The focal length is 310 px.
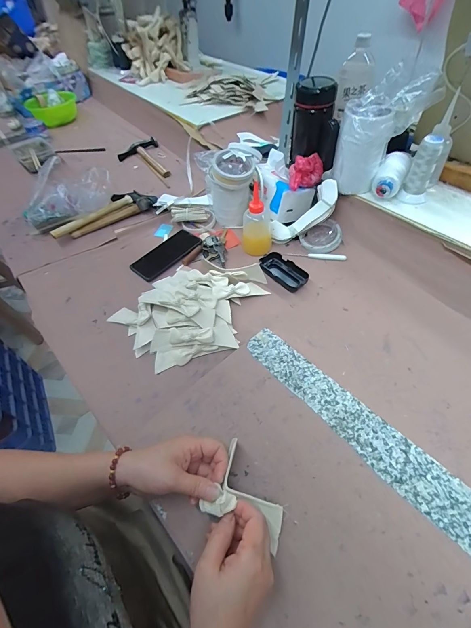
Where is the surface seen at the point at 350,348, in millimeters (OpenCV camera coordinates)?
(201, 60, 543)

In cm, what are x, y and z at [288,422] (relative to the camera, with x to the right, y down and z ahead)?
(7.5, 15.5, 44.3)

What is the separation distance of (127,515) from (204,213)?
2.092ft

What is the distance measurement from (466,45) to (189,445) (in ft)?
2.80

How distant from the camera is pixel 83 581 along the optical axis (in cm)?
25.8

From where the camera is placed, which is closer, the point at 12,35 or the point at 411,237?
the point at 411,237

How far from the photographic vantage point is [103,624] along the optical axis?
246 millimetres

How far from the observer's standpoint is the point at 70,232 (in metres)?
0.76

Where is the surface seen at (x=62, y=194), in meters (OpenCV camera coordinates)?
(-0.417, -0.288, 0.750)

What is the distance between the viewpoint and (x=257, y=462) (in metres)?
0.41

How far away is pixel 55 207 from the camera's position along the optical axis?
75.6 cm

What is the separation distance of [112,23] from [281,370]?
6.198 feet

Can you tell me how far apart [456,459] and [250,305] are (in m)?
0.40

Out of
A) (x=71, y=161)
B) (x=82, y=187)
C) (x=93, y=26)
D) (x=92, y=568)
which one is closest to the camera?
(x=92, y=568)

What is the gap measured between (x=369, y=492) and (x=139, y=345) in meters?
0.41

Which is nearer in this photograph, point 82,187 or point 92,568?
point 92,568

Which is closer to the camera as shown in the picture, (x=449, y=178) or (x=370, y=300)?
(x=370, y=300)

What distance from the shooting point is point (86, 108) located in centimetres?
143.0

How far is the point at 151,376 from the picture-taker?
21.05 inches

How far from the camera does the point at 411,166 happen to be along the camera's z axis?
2.032 feet

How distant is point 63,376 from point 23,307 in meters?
0.58

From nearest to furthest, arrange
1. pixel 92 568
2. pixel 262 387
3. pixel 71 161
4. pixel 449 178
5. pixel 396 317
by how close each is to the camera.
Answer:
1. pixel 92 568
2. pixel 262 387
3. pixel 396 317
4. pixel 449 178
5. pixel 71 161

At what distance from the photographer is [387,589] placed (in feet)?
1.07
